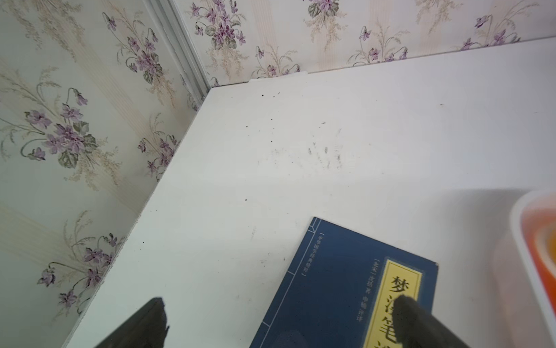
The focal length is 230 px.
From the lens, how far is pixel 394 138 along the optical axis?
330 millimetres

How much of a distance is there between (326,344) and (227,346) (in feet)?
0.30

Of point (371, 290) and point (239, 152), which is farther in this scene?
point (239, 152)

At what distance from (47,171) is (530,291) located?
492 mm

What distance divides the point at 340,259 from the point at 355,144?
17.5 centimetres

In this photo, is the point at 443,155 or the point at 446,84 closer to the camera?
the point at 443,155

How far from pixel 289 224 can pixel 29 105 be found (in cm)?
34.9

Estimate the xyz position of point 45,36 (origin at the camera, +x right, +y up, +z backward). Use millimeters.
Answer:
(-306, 169, -314)

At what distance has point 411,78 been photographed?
0.41 meters

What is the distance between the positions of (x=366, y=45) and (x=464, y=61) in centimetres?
18.6

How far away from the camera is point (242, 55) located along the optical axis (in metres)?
0.55

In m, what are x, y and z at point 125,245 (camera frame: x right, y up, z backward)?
(-0.209, -0.093, -0.318)

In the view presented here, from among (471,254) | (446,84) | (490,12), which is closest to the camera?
(471,254)

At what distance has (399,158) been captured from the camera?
0.997 feet

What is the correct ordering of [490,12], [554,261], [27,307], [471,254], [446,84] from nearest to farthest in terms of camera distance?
1. [554,261]
2. [471,254]
3. [27,307]
4. [446,84]
5. [490,12]

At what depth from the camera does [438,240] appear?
0.23 meters

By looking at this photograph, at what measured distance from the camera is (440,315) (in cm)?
18.6

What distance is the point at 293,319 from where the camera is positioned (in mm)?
205

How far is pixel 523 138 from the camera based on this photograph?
0.910 feet

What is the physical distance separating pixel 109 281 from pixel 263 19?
1.688 ft

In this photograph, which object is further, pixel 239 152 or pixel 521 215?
pixel 239 152

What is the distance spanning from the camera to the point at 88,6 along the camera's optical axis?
0.37 meters

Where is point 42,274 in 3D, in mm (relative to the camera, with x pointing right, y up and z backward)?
(-292, -117, -290)
